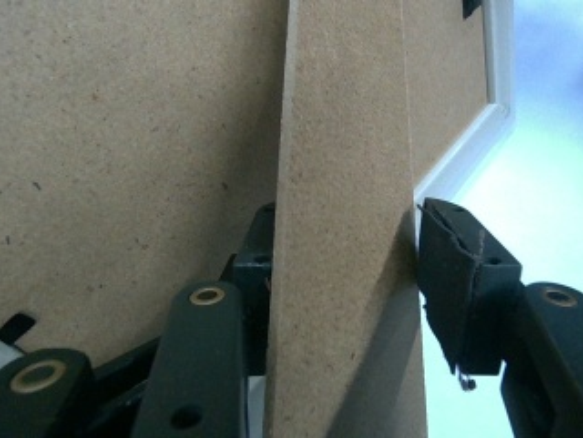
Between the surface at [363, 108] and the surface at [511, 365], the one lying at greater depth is the surface at [363, 108].
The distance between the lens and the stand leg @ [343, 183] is 8.6cm.
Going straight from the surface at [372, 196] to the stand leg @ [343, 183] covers 0.8cm.
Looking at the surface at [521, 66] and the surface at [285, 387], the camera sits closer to the surface at [285, 387].
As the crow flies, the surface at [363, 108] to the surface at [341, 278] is 4.1cm.
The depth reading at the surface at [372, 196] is 8.8cm.
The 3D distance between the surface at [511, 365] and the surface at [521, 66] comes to 25.2cm.
